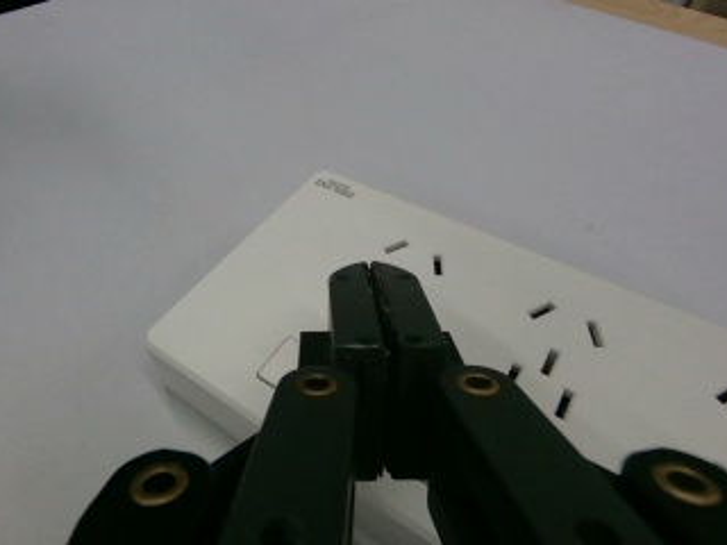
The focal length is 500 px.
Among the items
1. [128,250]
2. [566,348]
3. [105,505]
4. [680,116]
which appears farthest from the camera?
[680,116]

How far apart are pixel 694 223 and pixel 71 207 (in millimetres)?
244

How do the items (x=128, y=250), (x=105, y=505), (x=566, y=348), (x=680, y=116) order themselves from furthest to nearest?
1. (x=680, y=116)
2. (x=128, y=250)
3. (x=566, y=348)
4. (x=105, y=505)

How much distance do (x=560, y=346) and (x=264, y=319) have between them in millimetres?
76

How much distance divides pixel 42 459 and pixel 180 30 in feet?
0.90

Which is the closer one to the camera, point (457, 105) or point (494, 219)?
point (494, 219)

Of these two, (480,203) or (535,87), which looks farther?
(535,87)

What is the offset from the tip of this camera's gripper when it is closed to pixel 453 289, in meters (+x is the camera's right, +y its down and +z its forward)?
(0.024, -0.002, 0.026)

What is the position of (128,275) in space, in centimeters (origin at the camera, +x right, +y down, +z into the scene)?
(-8.5, 0.1, 17.2)

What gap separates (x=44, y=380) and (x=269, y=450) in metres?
0.12

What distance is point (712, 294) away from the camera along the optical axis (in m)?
0.17

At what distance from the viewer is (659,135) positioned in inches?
9.04

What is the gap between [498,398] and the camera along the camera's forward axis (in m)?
0.07

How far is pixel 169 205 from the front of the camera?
0.20 meters

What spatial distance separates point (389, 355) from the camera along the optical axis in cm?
7.5

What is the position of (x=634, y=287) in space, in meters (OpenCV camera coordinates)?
(0.091, 0.005, 0.172)

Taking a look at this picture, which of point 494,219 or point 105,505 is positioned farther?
point 494,219

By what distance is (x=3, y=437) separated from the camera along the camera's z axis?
132mm

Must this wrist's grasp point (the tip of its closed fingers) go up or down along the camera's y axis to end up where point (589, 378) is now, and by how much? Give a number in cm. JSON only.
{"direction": "down", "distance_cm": 1.9}

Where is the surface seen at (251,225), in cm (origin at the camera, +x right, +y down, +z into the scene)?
(-4.4, -1.8, 18.9)

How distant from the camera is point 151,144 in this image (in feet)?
0.74

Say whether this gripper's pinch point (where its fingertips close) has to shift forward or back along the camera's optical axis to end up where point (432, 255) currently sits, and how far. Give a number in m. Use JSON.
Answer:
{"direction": "forward", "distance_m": 0.034}

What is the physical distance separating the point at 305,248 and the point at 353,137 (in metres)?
0.10

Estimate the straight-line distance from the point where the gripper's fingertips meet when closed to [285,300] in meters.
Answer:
0.03

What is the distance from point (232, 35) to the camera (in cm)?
30.0

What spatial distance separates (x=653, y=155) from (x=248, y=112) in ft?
0.60

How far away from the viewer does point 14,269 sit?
173 millimetres
